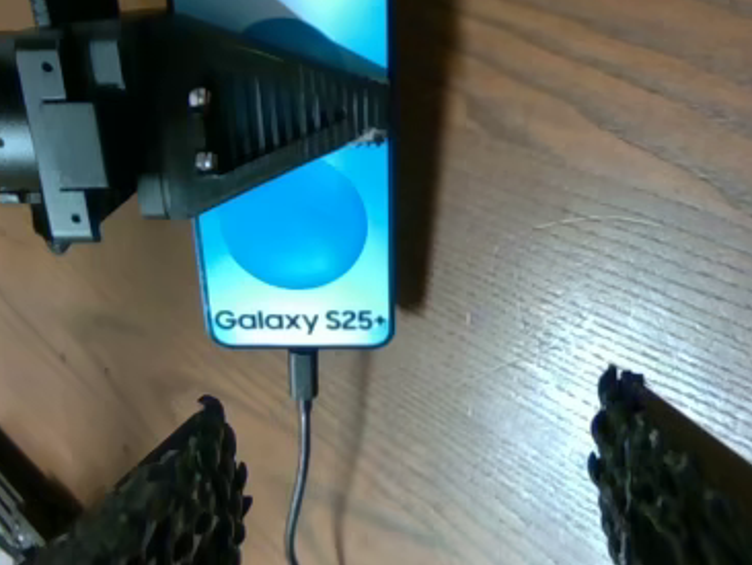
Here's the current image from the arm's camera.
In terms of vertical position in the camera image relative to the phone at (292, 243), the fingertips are further down.
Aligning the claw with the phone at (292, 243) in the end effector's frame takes 3.9 centimetres to the left and 4.5 centimetres down.
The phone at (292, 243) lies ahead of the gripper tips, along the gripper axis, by 15.0 centimetres.
